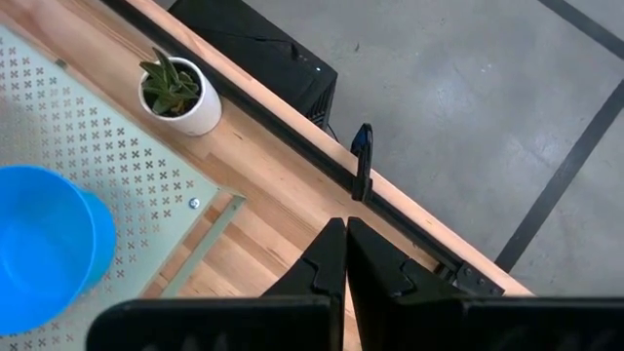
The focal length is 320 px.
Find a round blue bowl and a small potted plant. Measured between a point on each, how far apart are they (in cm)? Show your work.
Round blue bowl: pixel (57, 227), depth ≈ 27.0 cm
Small potted plant: pixel (178, 97), depth ≈ 35.4 cm
Difference across the image ≈ 15.0 cm
Depth difference = 35.4 − 27.0 = 8.4 cm
Straight-line distance = √(difference across the image² + depth difference²) = √(15.0² + 8.4²) = 17.2 cm
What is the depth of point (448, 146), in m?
1.28
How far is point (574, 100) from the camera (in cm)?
129.9
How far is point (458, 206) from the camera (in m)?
1.26
